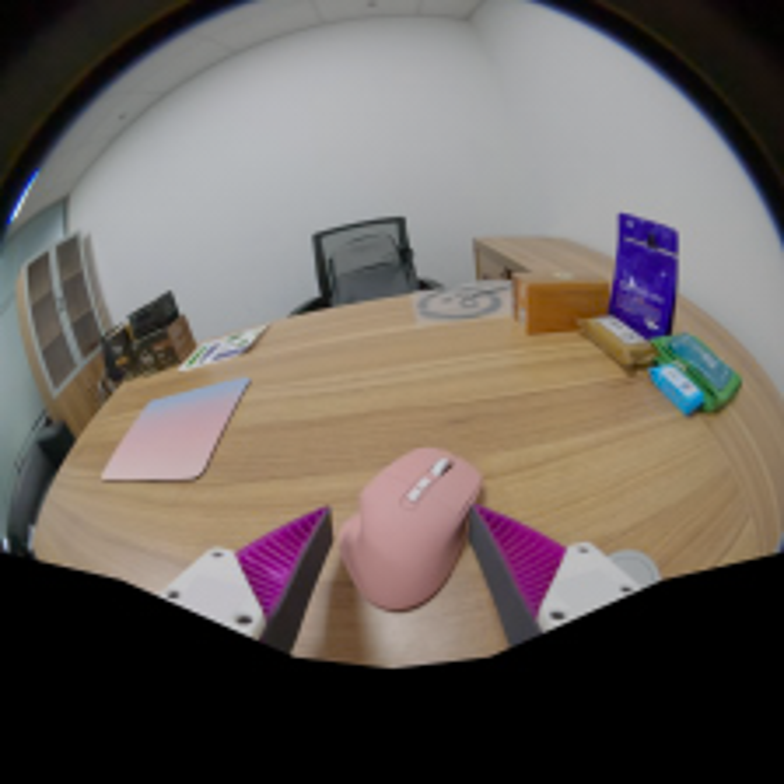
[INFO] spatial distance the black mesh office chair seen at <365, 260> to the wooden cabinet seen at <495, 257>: 50.2 cm.
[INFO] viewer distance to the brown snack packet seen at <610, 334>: 31.2 cm.
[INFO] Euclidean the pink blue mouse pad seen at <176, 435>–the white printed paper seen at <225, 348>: 29.9 cm.
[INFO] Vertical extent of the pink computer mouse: 4.5 cm.
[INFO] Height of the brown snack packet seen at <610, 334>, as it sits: 3.4 cm.
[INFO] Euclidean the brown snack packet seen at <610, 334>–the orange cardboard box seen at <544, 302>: 10.6 cm.
